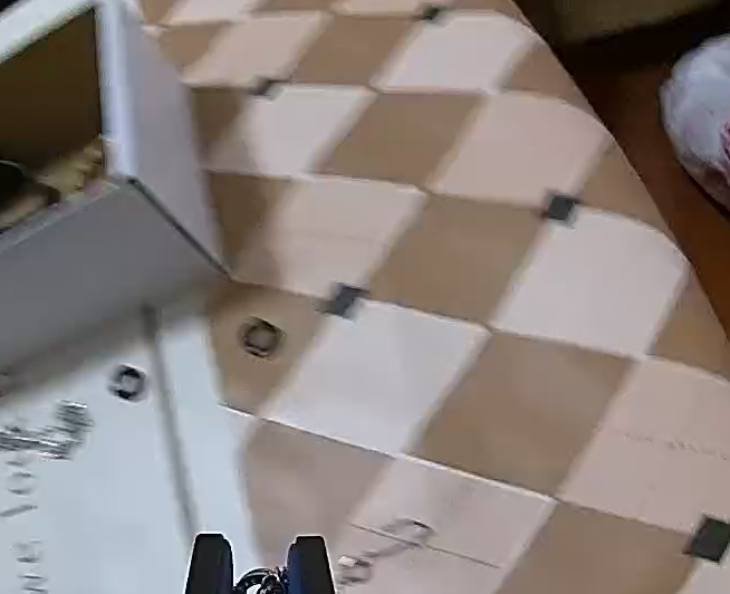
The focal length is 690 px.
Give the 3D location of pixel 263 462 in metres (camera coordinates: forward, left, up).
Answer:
(0.225, 0.034, -0.056)

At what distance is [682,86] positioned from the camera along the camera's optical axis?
26.21 inches

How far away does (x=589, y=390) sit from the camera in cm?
20.6

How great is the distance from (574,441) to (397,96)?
0.511 ft

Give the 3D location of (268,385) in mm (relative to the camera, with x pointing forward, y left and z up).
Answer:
(237, 34, -31)

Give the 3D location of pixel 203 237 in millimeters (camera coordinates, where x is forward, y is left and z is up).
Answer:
(253, 60, 23)

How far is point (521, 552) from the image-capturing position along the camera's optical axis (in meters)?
0.190

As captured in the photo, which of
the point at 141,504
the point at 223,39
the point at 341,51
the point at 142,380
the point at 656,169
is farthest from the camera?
the point at 656,169

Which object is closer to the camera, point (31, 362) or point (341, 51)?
point (31, 362)

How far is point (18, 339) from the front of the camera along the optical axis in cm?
25.8

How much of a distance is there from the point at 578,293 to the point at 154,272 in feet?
0.497

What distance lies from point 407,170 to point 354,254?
40 mm

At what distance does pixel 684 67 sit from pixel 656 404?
616mm

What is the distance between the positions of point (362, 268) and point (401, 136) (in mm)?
60

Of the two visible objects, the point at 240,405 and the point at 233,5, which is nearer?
the point at 240,405

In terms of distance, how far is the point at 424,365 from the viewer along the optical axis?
0.225 m

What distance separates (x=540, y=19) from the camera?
2.375ft

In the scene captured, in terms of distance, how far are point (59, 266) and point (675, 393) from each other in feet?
0.691

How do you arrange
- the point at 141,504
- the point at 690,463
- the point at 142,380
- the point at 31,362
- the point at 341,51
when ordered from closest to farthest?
the point at 690,463 < the point at 141,504 < the point at 142,380 < the point at 31,362 < the point at 341,51

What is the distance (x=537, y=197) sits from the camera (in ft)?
0.788

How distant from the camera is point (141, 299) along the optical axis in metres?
0.262

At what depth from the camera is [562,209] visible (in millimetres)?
235

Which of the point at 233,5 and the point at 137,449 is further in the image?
the point at 233,5
